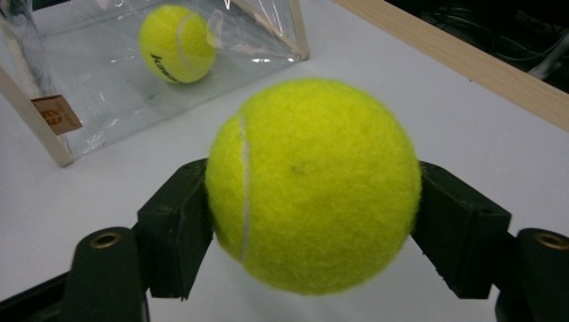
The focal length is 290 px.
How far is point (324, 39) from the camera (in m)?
0.335
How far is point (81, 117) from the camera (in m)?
0.258
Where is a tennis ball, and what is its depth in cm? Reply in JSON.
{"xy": [313, 172], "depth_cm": 6.9}
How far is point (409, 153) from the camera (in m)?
0.080
